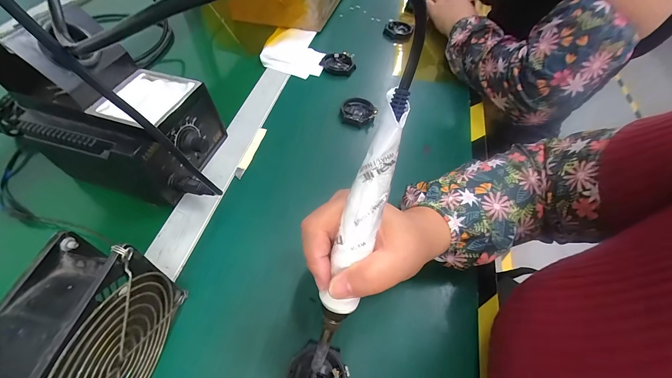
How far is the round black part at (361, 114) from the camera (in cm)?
42.3
